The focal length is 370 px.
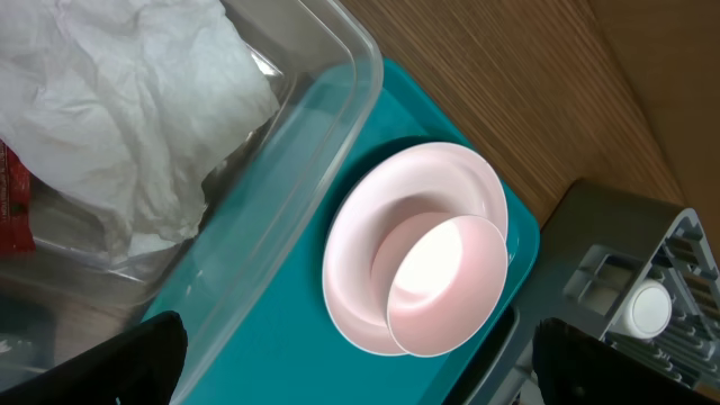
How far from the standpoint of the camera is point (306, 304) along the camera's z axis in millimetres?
290

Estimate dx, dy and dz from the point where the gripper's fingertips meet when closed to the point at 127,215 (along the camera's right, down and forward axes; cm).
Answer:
(-11.8, -2.8, 8.9)

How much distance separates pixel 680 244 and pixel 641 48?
0.685 ft

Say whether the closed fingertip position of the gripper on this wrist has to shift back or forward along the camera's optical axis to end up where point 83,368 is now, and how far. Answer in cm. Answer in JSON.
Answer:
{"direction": "back", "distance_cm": 3.2}

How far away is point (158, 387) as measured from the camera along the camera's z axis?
0.275ft

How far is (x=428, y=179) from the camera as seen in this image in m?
0.307

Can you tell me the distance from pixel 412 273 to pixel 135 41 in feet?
0.849

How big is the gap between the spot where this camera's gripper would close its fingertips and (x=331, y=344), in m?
0.233

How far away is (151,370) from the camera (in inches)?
3.17

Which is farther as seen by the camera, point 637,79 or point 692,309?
point 692,309

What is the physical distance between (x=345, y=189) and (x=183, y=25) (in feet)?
0.488

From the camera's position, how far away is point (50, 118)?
155 millimetres

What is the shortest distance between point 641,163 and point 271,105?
484mm

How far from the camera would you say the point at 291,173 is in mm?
243

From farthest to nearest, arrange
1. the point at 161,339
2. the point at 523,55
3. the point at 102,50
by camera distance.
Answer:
the point at 523,55, the point at 102,50, the point at 161,339

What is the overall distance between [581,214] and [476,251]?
0.147 metres

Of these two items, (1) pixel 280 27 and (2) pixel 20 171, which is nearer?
(2) pixel 20 171

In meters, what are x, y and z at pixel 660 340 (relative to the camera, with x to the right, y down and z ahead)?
(0.494, 0.226, 0.595)

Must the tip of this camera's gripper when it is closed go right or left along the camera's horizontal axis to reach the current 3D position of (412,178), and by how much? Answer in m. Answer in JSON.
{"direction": "right", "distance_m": 0.043}

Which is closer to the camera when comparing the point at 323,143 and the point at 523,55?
the point at 323,143

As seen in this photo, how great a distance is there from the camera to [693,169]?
0.472m

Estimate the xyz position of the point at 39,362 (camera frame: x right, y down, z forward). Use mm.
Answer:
(-193, 96, 217)

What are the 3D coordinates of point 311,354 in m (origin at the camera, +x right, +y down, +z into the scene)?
(-0.042, 0.126, 0.304)

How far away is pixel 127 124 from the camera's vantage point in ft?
0.556

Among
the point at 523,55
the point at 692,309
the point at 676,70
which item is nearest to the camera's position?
the point at 523,55

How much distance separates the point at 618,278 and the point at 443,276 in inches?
6.26

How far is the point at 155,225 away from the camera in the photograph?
0.648 feet
